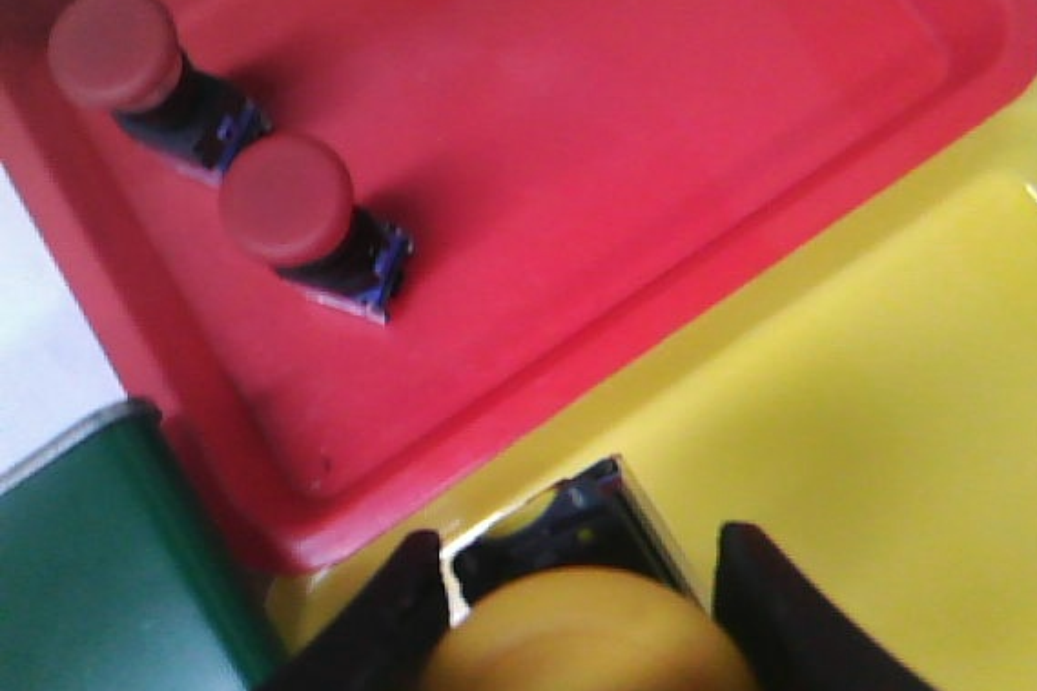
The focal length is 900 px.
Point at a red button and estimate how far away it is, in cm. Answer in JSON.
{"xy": [285, 195], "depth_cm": 26.0}
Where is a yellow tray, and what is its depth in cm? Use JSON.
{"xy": [930, 400], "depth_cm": 31.3}
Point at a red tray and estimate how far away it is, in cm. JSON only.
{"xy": [576, 110], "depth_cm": 34.5}
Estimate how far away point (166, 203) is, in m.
0.345
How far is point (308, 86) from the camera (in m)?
0.352
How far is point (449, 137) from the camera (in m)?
0.345
